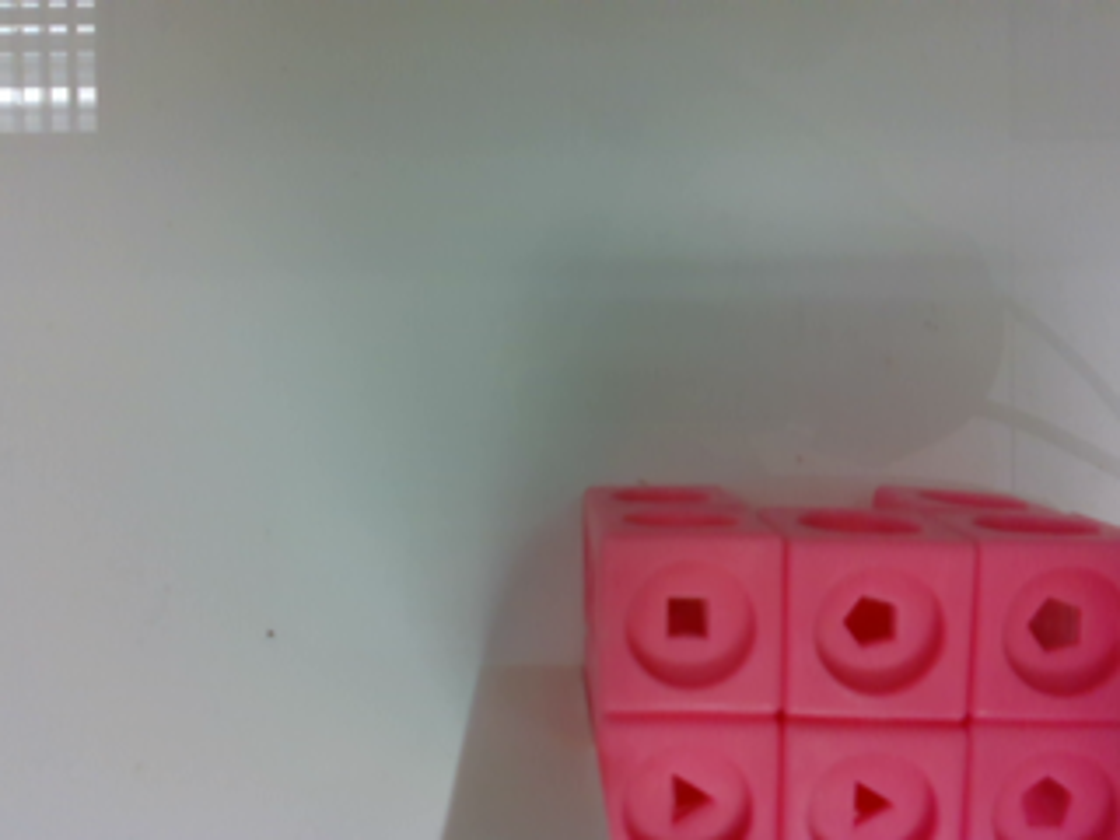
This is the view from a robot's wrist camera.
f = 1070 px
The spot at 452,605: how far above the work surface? 0.0 cm
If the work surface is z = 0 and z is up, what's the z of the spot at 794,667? 3.8 cm
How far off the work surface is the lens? 15.0 cm
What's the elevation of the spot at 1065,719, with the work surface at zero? 3.8 cm
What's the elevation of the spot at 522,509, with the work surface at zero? 0.0 cm
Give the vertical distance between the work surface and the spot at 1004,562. 3.8 cm
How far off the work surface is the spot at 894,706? 3.9 cm
